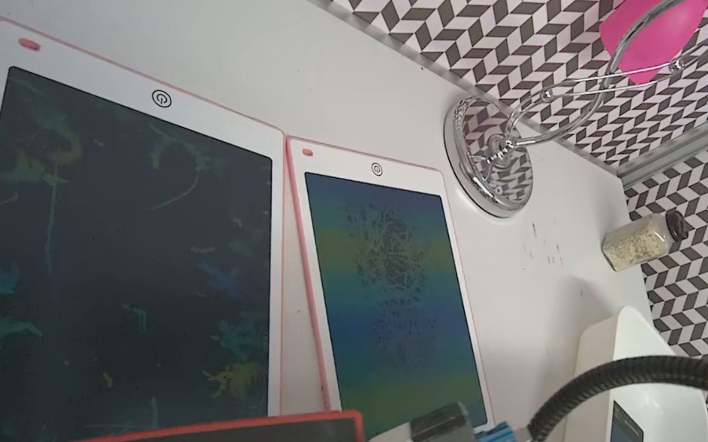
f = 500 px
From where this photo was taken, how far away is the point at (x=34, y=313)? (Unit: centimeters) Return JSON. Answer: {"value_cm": 31}
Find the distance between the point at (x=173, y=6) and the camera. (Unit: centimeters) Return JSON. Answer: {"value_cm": 44}
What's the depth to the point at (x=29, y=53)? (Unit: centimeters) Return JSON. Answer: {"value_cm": 36}
